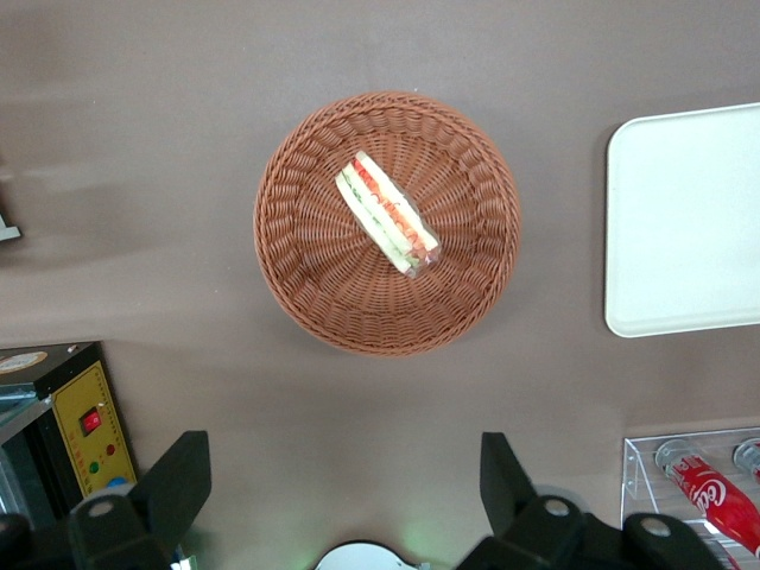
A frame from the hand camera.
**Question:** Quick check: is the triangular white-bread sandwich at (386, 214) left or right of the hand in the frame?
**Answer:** Right.

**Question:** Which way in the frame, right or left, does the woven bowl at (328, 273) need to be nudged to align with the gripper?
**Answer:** Right.

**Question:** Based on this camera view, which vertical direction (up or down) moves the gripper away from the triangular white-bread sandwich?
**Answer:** Down.

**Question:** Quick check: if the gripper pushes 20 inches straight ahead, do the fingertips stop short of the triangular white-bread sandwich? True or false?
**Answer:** False.

